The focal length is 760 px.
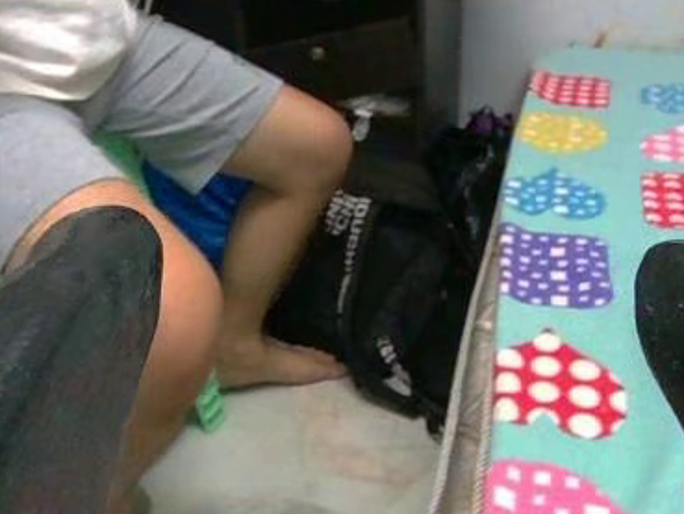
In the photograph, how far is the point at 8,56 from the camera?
708mm

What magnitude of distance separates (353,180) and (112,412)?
1.104m

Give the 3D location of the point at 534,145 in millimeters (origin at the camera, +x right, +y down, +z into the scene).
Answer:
(261, -151, 1006)

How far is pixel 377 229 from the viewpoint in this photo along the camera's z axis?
3.840 ft

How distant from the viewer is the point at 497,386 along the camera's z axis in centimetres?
63.4

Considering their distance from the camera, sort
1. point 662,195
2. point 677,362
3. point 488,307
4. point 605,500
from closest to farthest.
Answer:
1. point 677,362
2. point 605,500
3. point 488,307
4. point 662,195

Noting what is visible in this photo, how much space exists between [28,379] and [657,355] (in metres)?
0.076

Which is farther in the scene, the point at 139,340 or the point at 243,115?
the point at 243,115

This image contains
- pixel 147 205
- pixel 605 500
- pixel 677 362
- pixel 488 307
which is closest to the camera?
pixel 677 362

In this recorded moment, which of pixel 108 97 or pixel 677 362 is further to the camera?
pixel 108 97

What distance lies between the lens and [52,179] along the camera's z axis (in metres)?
0.638

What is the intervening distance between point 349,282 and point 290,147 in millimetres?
305

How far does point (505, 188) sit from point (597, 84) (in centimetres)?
38.8

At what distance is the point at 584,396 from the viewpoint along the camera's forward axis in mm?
620

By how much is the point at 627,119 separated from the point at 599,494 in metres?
0.688

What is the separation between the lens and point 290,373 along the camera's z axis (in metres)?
1.209

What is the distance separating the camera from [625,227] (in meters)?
0.833

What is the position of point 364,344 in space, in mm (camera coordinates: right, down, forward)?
(35, 136, 1191)

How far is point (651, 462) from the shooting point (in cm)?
55.9

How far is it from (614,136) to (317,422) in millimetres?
610

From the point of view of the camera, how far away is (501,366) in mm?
654

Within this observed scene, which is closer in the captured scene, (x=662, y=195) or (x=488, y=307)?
(x=488, y=307)

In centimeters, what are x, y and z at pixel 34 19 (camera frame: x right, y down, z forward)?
(-29.8, -23.0, 71.7)
